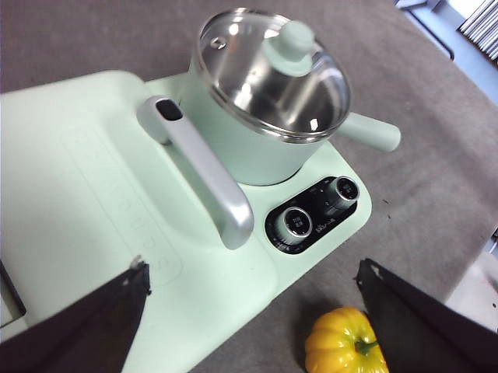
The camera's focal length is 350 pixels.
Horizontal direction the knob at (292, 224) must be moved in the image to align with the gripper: left.
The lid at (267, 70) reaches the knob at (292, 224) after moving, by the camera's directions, 3 centimetres to the right, 14 centimetres down and 3 centimetres forward.
